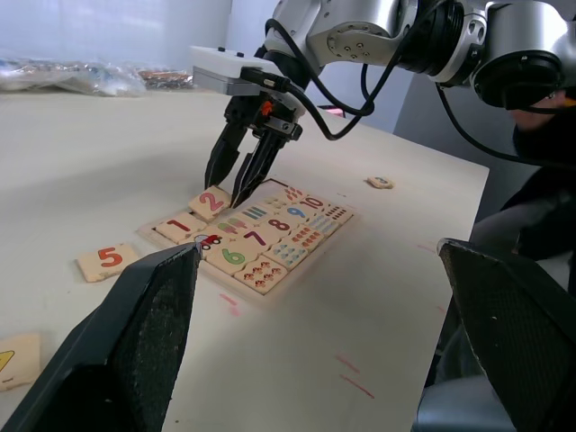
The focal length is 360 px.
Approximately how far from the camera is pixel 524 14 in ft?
0.88

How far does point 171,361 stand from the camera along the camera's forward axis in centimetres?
7.7

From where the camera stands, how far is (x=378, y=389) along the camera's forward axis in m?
0.20

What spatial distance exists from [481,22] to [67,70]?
57.0 centimetres

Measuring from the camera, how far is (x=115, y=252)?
0.825 feet

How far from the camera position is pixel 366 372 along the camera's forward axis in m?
0.21

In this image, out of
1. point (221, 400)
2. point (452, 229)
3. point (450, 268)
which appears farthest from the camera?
point (452, 229)

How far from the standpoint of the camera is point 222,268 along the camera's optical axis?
0.865 feet

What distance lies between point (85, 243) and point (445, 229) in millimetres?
378

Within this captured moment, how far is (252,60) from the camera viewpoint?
0.26 meters

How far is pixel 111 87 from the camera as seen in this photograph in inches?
23.30

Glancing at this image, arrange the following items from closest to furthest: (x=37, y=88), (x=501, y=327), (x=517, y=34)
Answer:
(x=501, y=327), (x=517, y=34), (x=37, y=88)

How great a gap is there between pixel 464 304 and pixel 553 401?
3.1cm

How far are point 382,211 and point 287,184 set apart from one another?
0.12 metres

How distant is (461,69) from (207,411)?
0.31 m

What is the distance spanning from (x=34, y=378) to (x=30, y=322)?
3.7 cm

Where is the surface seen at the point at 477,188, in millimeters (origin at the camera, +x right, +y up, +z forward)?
(369, 54, 686)

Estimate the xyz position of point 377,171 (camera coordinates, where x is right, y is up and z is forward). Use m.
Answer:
(0.142, 0.071, 0.561)

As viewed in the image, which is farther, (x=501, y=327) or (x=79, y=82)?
(x=79, y=82)

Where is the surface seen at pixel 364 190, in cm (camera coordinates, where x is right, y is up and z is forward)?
(10.2, 3.5, 47.5)

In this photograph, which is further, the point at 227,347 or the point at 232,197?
the point at 232,197

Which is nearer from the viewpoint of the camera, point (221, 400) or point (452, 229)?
point (221, 400)

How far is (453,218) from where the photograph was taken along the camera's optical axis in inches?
18.46
